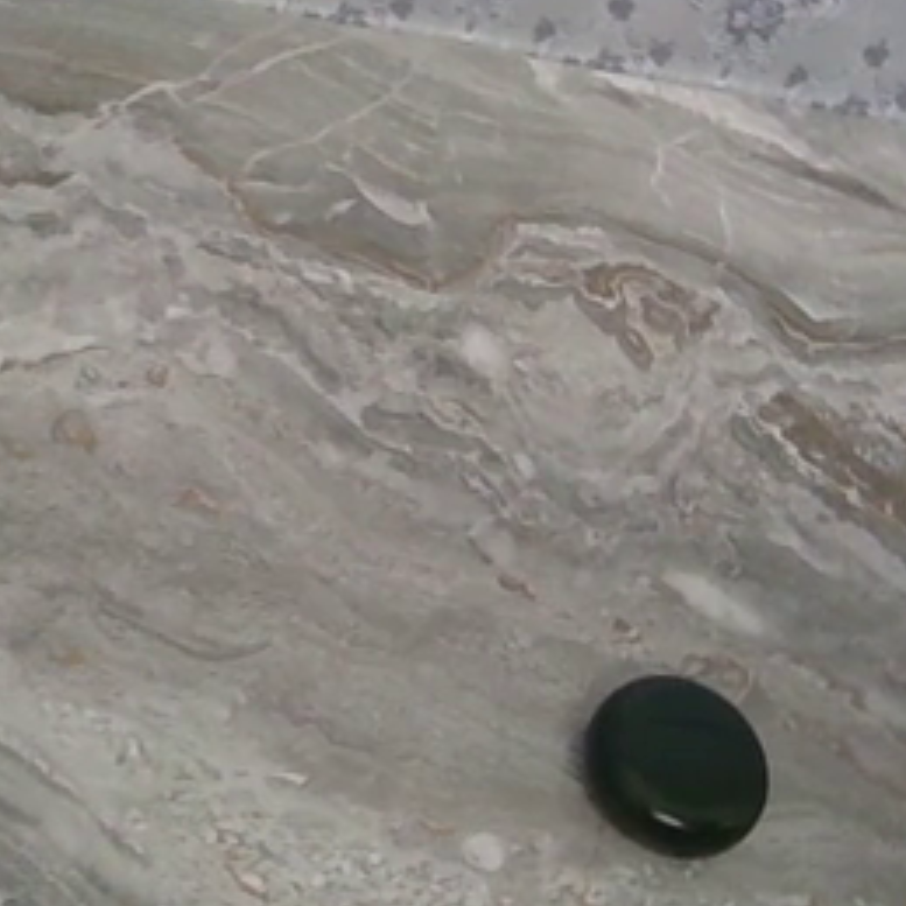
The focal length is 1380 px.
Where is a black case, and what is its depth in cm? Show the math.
Location: (676, 767)
Edge pixels: (606, 697), (742, 833)
Span in the image = sqrt((742 - 606)^2 + (833 - 697)^2) = 192 px
Physical span: about 4.8 cm
Distance from the camera = focal length * physical span / span in the image = 1380 * 4.8 / 192 = 34.5 cm
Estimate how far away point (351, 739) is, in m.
0.37
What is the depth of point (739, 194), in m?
0.54
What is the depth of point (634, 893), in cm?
35.6
